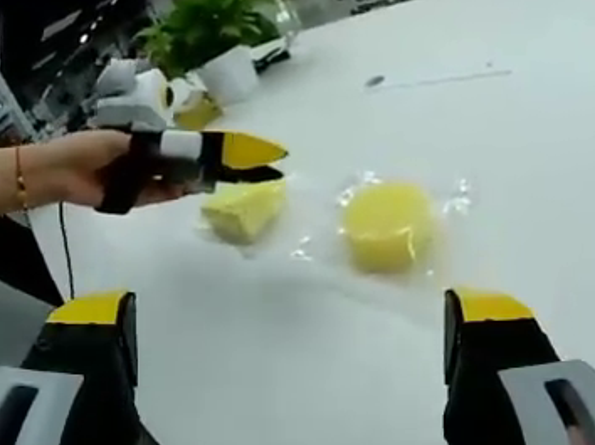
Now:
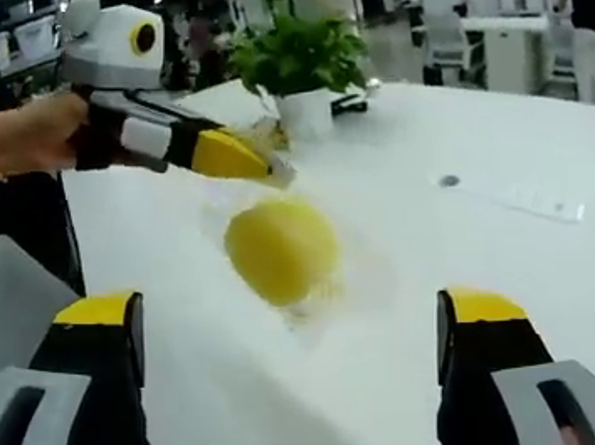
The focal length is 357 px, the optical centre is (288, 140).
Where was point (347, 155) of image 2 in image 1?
[276, 99]
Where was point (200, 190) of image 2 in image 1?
hidden
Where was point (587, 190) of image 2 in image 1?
[520, 45]
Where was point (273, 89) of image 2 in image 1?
[191, 65]
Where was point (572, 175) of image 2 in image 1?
[501, 38]
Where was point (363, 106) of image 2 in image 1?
[285, 54]
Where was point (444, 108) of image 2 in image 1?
[364, 28]
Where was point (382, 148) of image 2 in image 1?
[309, 81]
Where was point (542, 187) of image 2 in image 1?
[471, 57]
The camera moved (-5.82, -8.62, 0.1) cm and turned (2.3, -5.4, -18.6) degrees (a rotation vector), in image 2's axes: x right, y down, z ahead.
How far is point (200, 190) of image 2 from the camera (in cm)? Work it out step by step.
Same point in image 1: hidden, so can't triangulate
Depth ≈ 76.5 cm
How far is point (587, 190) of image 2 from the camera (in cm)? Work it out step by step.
Same point in image 1: (520, 45)
Lens distortion: too large to triangulate
Depth ≈ 43.6 cm
